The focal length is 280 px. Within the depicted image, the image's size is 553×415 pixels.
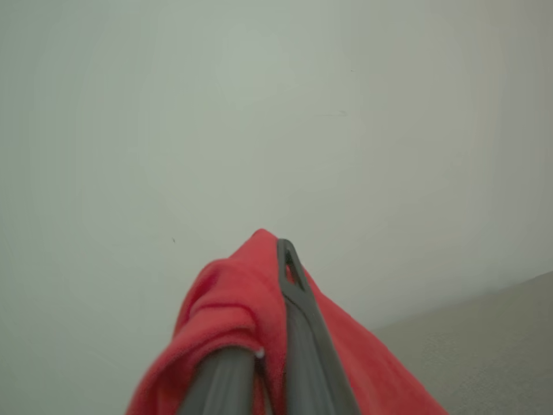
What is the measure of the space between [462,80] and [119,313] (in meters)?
1.031

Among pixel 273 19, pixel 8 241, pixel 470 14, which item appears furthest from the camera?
pixel 470 14

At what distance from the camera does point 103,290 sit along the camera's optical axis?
569mm

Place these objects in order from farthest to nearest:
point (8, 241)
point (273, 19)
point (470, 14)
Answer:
point (470, 14) > point (273, 19) > point (8, 241)

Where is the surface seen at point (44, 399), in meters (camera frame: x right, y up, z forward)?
(-0.487, -0.400, 0.534)

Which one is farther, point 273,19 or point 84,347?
point 273,19

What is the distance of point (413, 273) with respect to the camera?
29.40 inches

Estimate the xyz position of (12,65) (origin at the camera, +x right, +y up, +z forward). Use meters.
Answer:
(-0.497, 0.267, 0.526)

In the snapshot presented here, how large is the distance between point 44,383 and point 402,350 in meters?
0.715

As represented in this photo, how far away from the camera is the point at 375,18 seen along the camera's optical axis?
0.711 metres

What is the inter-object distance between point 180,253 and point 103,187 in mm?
203

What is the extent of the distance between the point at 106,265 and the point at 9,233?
186mm

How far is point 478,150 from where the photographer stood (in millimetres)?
790

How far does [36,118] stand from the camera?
0.540 m

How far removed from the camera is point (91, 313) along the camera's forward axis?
0.562 metres

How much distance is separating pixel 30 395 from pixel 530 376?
89.9 cm

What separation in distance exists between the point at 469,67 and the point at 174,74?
0.764 meters

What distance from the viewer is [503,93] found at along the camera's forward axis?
0.805 m

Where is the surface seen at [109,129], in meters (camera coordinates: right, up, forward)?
(-0.335, 0.156, 0.573)

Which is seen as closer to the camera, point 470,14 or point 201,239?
point 201,239

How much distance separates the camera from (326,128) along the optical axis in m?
0.687

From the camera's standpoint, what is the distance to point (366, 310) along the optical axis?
2.354ft

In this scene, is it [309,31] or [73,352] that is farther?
[309,31]
